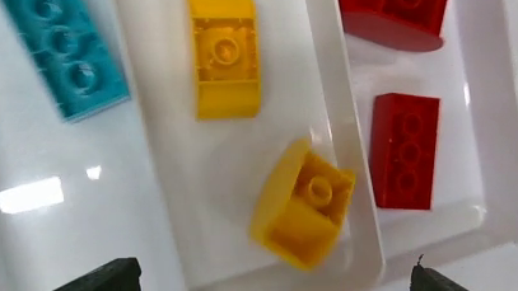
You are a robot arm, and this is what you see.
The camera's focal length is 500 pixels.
what's the side-to-side gap from the fingers to the teal brick
Left: 9.4 cm.

What advance is still needed to bring the fingertips level with the teal brick?
11.3 cm.

